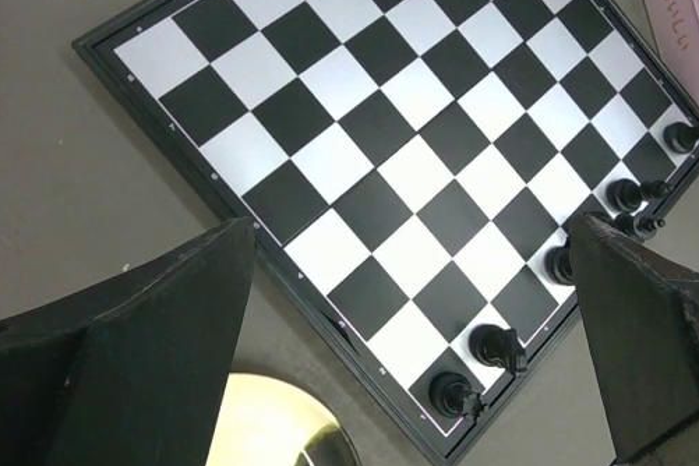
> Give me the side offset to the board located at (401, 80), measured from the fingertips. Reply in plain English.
The left/right displacement of the board relative to the tool tip is 0.6 cm left.
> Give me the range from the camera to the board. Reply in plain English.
The depth of the board is 34.5 cm.
